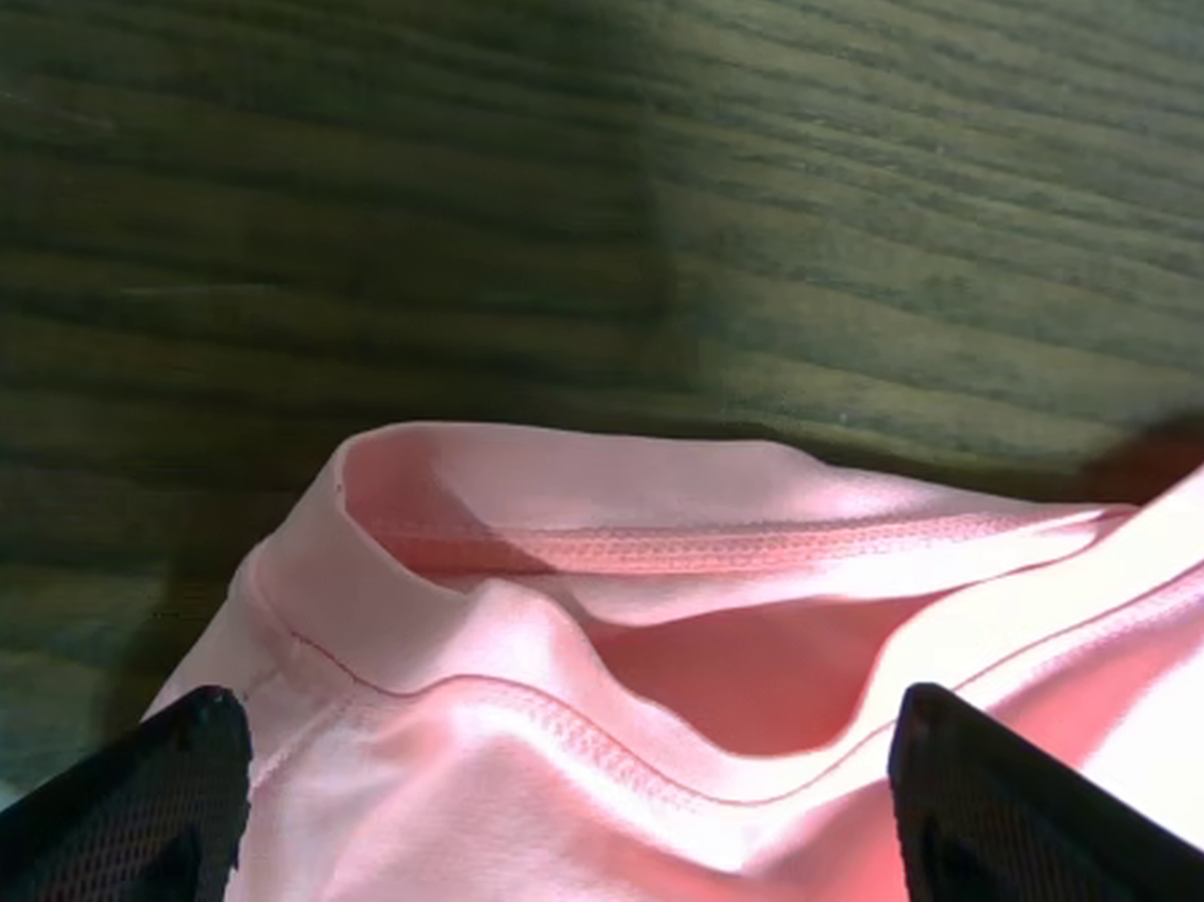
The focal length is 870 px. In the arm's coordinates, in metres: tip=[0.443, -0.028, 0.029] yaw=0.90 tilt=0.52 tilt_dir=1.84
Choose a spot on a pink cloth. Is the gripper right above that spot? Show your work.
Pink cloth: at (568, 643)
Where the gripper would land: (490, 659)
Offset right in the picture ≈ 0.012 m
Offset up in the picture ≈ 0.002 m
Picture right, in the arm's axes = (cos(yaw), sin(yaw)) = (cos(0.90), sin(0.90)) = (0.622, 0.783)
Picture up, in the arm's axes = (-sin(yaw), cos(yaw)) = (-0.783, 0.622)
Move = offset right * picture right + offset up * picture up = 0.012 * (0.622, 0.783) + 0.002 * (-0.783, 0.622) = (0.006, 0.011) m
Goal = tip + move = (0.443, -0.028) + (0.006, 0.011) = (0.449, -0.017) m
Length of the move = sqrt(0.006^2 + 0.011^2) = 0.013 m
Lined up (within 0.02 m)? 0.013 < 0.02, so yes
